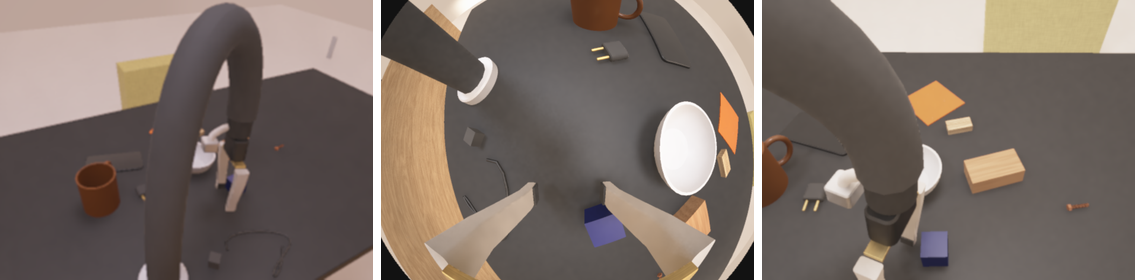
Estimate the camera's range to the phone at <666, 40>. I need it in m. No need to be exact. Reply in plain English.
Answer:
Looking through the camera, the phone at <666, 40> is about 0.14 metres away.
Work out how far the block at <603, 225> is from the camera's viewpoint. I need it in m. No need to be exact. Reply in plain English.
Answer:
Measured from the camera, the block at <603, 225> is 0.11 metres away.
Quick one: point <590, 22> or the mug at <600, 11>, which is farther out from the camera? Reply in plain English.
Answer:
Comparing how far the mug at <600, 11> and point <590, 22> are from the camera, the farther is point <590, 22>.
